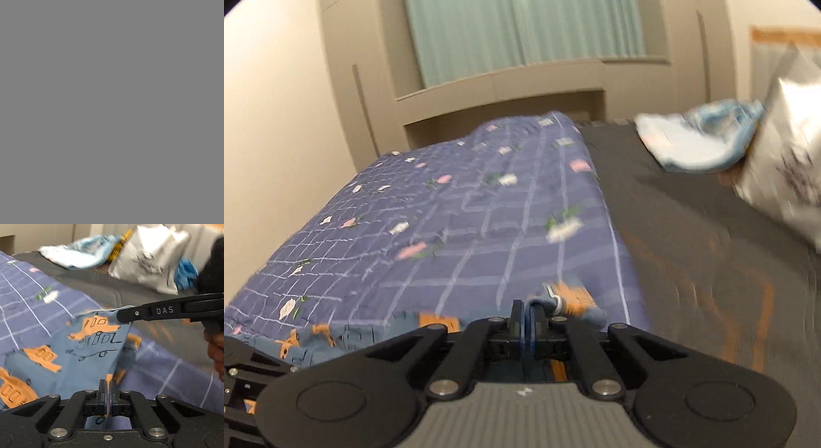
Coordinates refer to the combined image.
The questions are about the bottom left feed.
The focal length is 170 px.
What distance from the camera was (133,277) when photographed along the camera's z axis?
0.681m

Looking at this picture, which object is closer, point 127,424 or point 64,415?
point 64,415

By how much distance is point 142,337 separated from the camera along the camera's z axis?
331mm

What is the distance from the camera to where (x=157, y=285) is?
0.678 m

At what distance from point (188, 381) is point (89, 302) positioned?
0.262 metres

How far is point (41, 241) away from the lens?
4.804ft

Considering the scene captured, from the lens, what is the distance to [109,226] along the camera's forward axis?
4.467 feet

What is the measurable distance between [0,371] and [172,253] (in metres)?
0.702

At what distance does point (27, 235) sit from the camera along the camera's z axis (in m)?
1.312

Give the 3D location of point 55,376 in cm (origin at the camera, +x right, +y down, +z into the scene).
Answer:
(-7.3, 5.2, 20.7)

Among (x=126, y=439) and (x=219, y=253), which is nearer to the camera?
(x=126, y=439)

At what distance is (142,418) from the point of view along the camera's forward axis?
69 millimetres

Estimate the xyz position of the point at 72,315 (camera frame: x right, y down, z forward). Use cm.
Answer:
(-8.1, -4.1, 33.7)

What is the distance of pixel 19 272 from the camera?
493mm

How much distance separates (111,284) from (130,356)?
0.452 m

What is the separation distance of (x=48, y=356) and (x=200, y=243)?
4.116 feet

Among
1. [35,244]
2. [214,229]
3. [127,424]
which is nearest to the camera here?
[127,424]

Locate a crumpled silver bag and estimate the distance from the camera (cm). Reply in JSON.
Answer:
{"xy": [151, 262], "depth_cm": 61.4}

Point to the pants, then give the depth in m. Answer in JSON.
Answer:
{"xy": [44, 360], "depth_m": 0.225}
